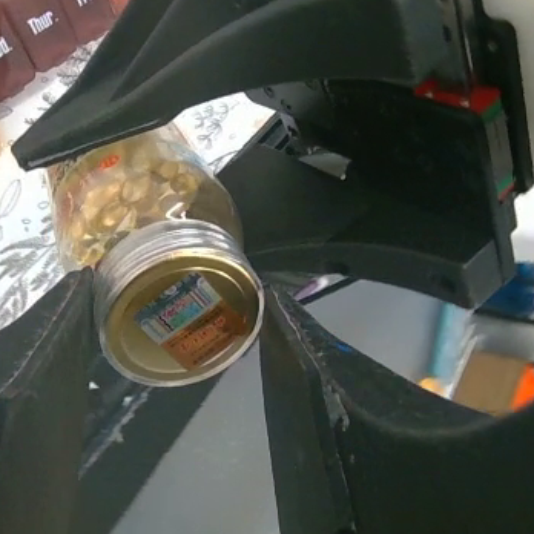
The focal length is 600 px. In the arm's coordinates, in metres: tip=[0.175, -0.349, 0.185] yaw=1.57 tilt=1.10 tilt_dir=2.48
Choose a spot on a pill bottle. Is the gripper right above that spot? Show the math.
Pill bottle: pixel (145, 215)
Spot straight below the gripper: (177, 294)
Gap right in the image ≈ -0.003 m
Gap up in the image ≈ 0.020 m
Image right, in the arm's axes = (cos(yaw), sin(yaw)) = (cos(1.57), sin(1.57)) = (0.001, 1.000)
Image up, in the arm's axes = (-sin(yaw), cos(yaw)) = (-1.000, 0.001)
Move = gap right × image right + gap up × image up = -0.003 × (0.001, 1.000) + 0.020 × (-1.000, 0.001) = (-0.020, -0.003) m
New position = tip + move = (0.175, -0.349) + (-0.020, -0.003) = (0.155, -0.352) m
Distance to move = √((-0.020)² + (-0.003)²) = 0.02022 m
Lined up (within 0.02 m)? 0.02022 ≥ 0.02, so no
